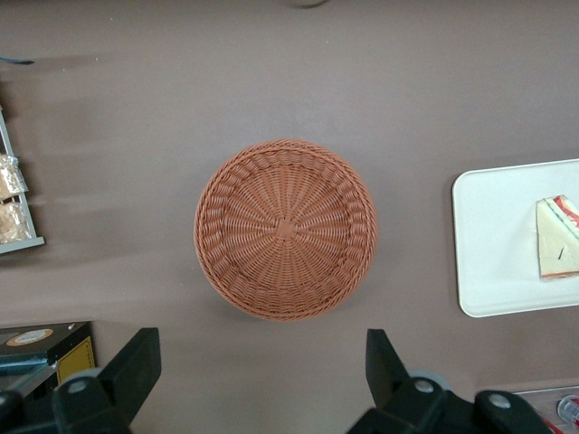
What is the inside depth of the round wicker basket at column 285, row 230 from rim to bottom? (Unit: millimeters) 47
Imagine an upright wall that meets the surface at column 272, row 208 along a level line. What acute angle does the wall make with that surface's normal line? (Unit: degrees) 3
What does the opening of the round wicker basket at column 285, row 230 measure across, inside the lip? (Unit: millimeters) 275
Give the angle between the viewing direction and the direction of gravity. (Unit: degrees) 5
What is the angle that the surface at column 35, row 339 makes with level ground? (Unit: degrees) 90
